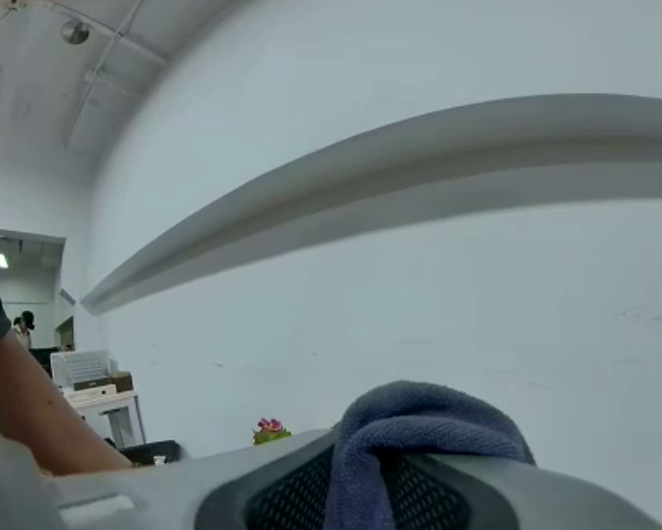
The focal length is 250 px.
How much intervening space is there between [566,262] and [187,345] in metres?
1.266

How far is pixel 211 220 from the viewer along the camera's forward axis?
0.794m

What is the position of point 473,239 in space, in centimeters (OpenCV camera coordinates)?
(29.4, -6.2, 46.9)

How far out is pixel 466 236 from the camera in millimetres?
477

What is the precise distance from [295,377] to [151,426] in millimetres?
1298

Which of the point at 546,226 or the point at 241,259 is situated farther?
the point at 241,259

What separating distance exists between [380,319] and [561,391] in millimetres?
427

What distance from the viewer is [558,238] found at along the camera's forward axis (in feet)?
1.241

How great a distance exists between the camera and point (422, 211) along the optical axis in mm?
535

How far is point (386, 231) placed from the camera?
1.873 feet

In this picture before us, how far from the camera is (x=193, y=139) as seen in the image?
84.1cm

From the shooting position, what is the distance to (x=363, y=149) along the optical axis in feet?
1.693

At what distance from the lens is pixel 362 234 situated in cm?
60.2

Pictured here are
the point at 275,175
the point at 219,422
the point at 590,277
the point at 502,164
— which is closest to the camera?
the point at 590,277

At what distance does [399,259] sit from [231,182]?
48.2 centimetres

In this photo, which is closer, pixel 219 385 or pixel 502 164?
pixel 502 164

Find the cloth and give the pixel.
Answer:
[401, 437]

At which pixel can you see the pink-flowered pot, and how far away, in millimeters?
[272,431], 519 millimeters

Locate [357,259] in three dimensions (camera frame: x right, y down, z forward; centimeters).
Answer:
(6.3, -1.5, 59.9)
